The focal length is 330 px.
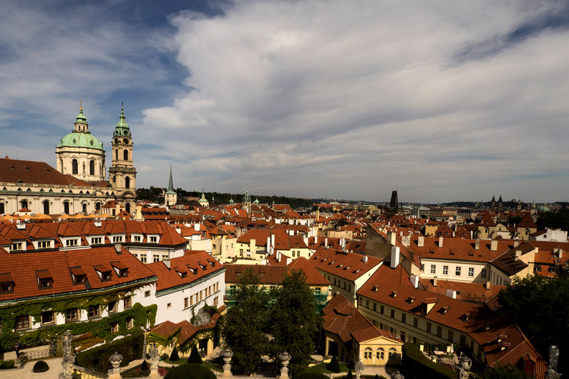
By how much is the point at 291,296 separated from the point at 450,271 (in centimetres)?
4223

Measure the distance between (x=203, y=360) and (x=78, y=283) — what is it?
13738 mm

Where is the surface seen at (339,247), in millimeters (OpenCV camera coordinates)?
(11337, 12237, 69607)

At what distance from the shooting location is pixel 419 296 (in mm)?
38062

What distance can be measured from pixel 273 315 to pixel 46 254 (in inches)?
822

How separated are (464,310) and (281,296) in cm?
1915

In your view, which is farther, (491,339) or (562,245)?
(562,245)

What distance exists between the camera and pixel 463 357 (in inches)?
1036

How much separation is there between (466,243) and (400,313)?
3007cm

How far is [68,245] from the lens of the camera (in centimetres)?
4528

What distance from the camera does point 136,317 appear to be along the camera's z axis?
30166 millimetres

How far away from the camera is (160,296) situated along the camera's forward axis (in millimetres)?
32416

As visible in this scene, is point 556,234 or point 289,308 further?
point 556,234

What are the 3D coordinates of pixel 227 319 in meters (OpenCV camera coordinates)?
(-4.76, 10.80, 27.34)

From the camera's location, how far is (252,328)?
1037 inches

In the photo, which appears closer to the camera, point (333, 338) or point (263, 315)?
point (263, 315)

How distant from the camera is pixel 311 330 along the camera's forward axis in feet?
89.5

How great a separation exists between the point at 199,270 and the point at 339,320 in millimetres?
17024

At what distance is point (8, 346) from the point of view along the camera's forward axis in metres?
23.9

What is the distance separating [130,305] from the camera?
3021 cm

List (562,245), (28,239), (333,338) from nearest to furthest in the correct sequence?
(333,338), (28,239), (562,245)

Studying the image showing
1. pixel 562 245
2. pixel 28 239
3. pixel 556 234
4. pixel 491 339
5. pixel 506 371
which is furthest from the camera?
pixel 556 234

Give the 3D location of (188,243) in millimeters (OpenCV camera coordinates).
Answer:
(-15255, 8559, 52070)
